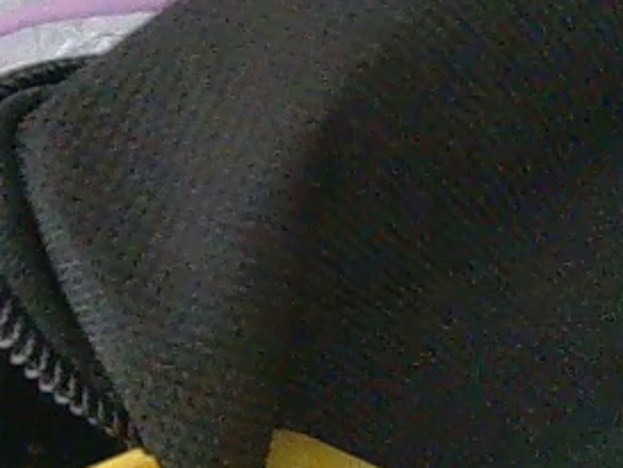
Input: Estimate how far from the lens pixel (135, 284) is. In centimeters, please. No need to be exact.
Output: Its depth is about 8 cm.
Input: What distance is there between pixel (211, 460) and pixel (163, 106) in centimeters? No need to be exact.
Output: Close to 3 cm.
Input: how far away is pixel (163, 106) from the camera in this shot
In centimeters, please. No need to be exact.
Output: Estimated at 8 cm.
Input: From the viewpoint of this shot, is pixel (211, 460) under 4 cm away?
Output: no
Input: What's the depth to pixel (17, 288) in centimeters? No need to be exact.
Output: Maybe 9 cm.
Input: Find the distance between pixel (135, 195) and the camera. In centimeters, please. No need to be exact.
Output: Looks like 8 cm.
